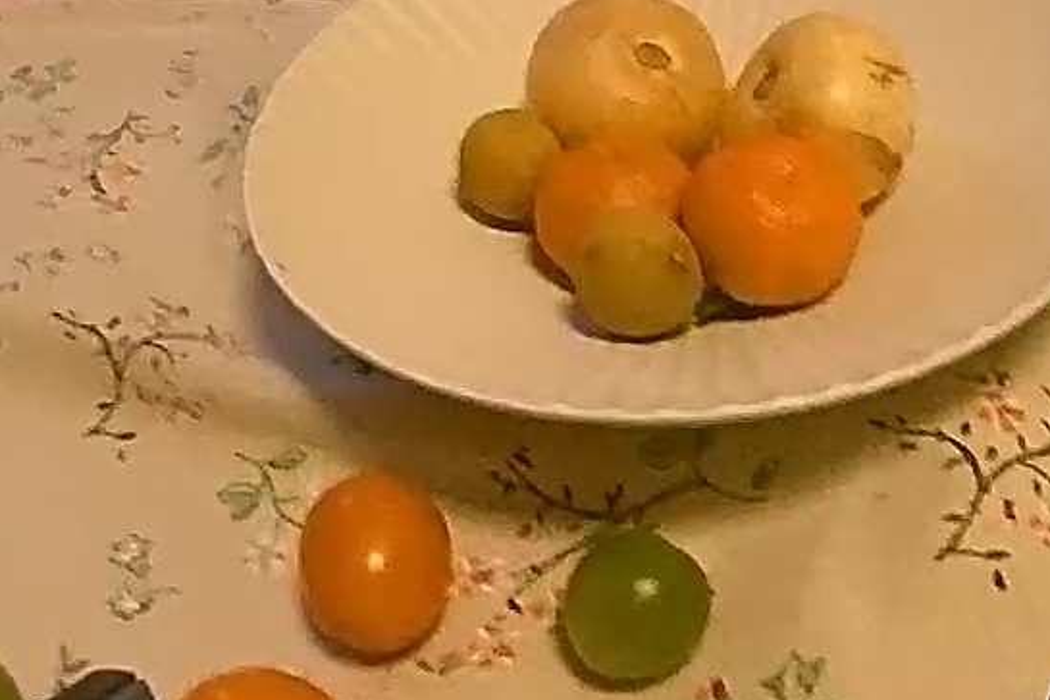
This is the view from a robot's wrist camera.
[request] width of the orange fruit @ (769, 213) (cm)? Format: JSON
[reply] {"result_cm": 3.7}
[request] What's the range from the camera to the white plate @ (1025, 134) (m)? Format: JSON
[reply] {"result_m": 0.328}
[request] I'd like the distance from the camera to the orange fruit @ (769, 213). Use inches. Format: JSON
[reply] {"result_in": 11.8}
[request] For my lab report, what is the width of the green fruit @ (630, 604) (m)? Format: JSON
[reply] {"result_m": 0.026}
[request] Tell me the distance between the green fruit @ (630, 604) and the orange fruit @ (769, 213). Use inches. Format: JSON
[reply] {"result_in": 3.6}
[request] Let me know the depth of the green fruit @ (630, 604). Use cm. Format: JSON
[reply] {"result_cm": 25.6}
